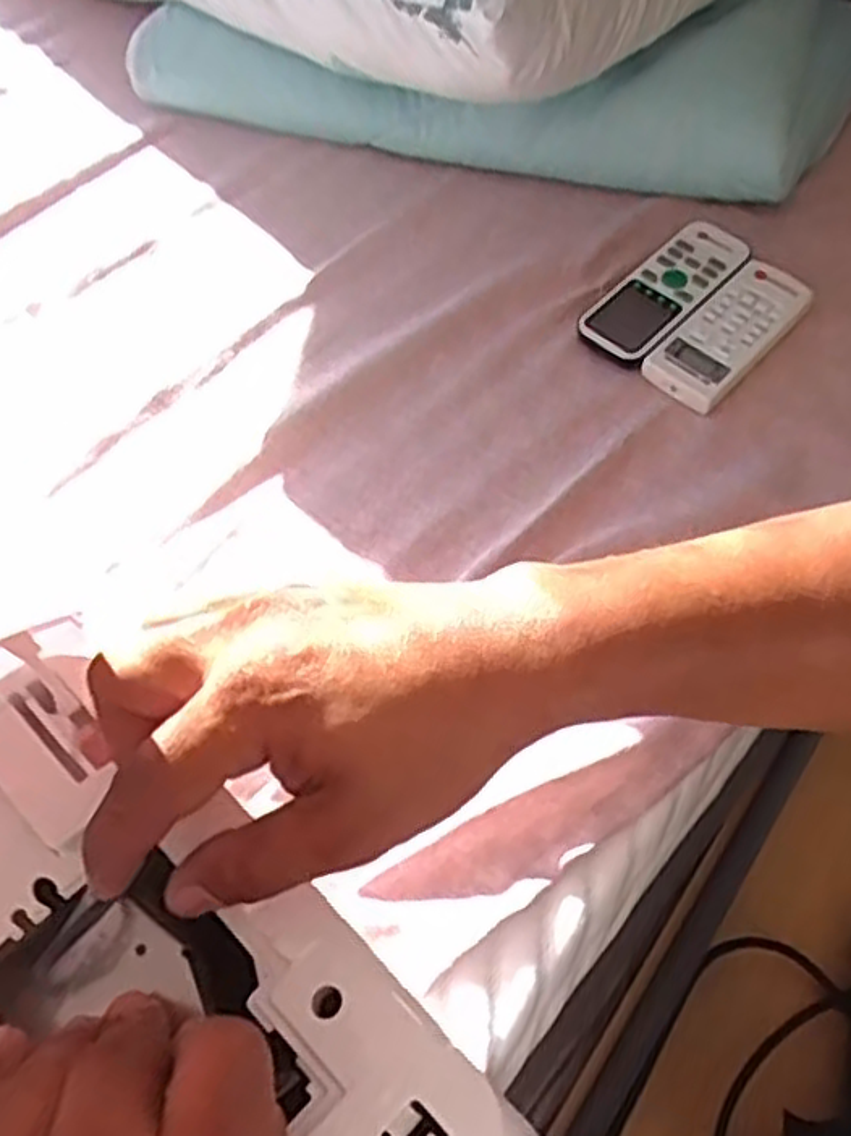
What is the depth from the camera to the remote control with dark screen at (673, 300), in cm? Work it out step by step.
Opposite edges: (598, 349), (726, 231)
Real span across the view ~ 12.3 cm
Span in the image = sqrt((726 - 598)**2 + (349 - 231)**2) = 174 px
Focal length ~ 960 px
Distance = focal length * real span / span in the image = 960 * 12.3 / 174 = 67.9 cm
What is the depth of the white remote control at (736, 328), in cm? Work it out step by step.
Opposite edges: (787, 272), (666, 395)
Real span across the view ~ 11.9 cm
Span in the image = sqrt((787 - 666)**2 + (395 - 272)**2) = 173 px
Distance = focal length * real span / span in the image = 960 * 11.9 / 173 = 66.0 cm
